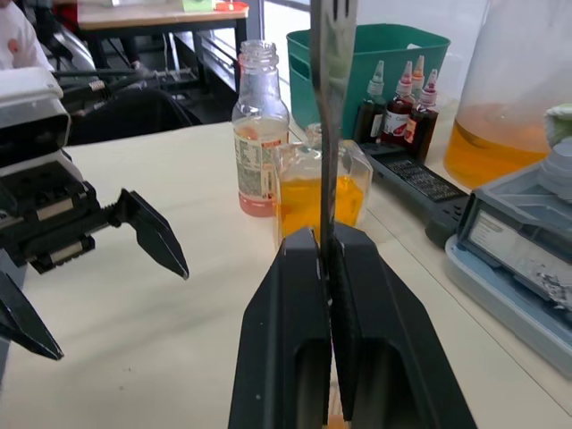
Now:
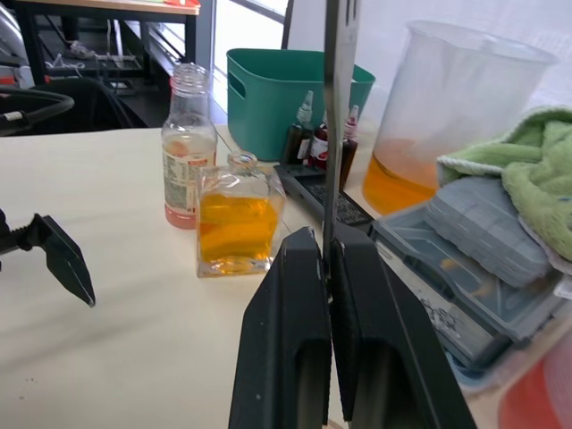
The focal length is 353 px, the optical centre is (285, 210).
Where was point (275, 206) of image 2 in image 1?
[359, 183]
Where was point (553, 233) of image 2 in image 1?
out of view
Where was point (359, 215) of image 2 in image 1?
[448, 190]
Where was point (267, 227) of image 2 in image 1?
[349, 207]
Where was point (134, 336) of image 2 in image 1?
[222, 327]
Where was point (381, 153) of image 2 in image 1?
[466, 121]
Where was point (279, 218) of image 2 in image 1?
[365, 195]
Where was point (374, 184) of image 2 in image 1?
[457, 158]
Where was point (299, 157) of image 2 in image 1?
[373, 135]
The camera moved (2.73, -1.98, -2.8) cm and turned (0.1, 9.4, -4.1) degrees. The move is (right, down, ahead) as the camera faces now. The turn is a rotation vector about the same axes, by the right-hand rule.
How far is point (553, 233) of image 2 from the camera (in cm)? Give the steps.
In image 1: out of view, so can't triangulate
Depth: about 29.6 cm
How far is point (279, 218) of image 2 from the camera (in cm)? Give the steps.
In image 1: (365, 195)
Lens distortion: small
With the camera's turn undone = (365, 195) rotated by (-0.1, -9.4, 4.1) degrees = (307, 200)
Parallax in x = 307 - 279 = 28 px
Pixels from centre = 307 - 285 = 22 px
Depth = (focal length * move right - pixels from centre * move ahead) / parallax = (353 * 2.73 - 22 * (-2.8)) / 28 = (963.69 - (-61.6)) / 28 = 1025.29 / 28 = 36.6 cm
